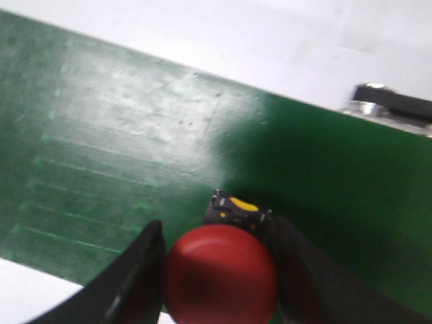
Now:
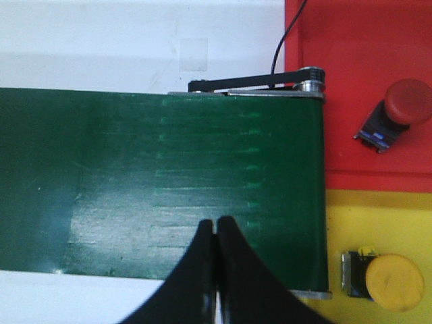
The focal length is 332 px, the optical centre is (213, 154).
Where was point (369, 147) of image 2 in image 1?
out of view
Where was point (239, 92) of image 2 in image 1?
out of view
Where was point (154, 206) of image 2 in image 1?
hidden
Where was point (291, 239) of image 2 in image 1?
out of view
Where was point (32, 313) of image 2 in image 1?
hidden
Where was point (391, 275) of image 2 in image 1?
out of view
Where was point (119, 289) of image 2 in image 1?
hidden
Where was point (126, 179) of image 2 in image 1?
hidden
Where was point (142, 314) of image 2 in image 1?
on the gripper
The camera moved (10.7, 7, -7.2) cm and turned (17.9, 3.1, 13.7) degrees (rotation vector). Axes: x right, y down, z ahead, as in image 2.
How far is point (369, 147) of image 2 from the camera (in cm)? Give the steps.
Same point in image 1: out of view, so can't triangulate
Depth by eye ≈ 32.2 cm
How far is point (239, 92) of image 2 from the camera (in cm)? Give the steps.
Same point in image 1: out of view, so can't triangulate
Depth by eye ≈ 27.2 cm
